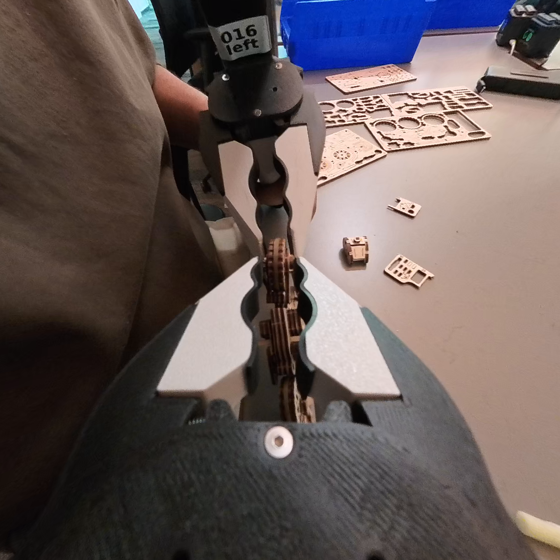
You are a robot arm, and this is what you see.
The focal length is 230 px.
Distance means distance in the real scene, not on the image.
Checking: how far is the spot at pixel x=196, y=295 from the spot at pixel x=396, y=89? Tell me briefly. 21.6 inches
What is the distance between the camera and the spot at pixel x=396, y=89? Tell me briefly. 18.1 inches or so.
Judge whether the spot at pixel x=226, y=176 lies more than 8.8 inches away from the camera. Yes or no? no
Depth of the spot at pixel x=33, y=420 from the viewer? Tell me briefly. 4.6 inches or so.
which one is more distant the spot at pixel x=224, y=288 or the spot at pixel x=196, y=295
Tell me briefly. The spot at pixel x=196, y=295 sits farther back.
From the camera, how far is the spot at pixel x=556, y=454? Tell me briefly. I'd estimate 5.9 inches.
